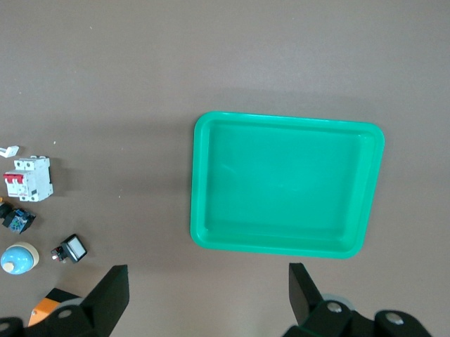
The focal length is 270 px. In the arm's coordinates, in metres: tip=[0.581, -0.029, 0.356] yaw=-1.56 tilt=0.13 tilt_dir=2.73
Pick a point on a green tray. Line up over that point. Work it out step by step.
Green tray: pixel (283, 185)
Going straight down, the gripper lands at: (228, 157)
Error right in the image ≈ 0.105 m
Error up in the image ≈ -0.057 m
Image right, in the arm's axes = (cos(yaw), sin(yaw)) = (cos(-1.56), sin(-1.56)) = (0.011, -1.000)
Image up, in the arm's axes = (-sin(yaw), cos(yaw)) = (1.000, 0.011)
Move = error right × image right + error up × image up = 0.105 × (0.011, -1.000) + (-0.057) × (1.000, 0.011) = (-0.056, -0.106) m
Goal = tip + move = (0.581, -0.029) + (-0.056, -0.106) = (0.525, -0.135) m
Length of the move = √((-0.056)² + (-0.106)²) = 0.120 m
Lined up before moving (within 0.02 m)? 0.120 ≥ 0.02, so no
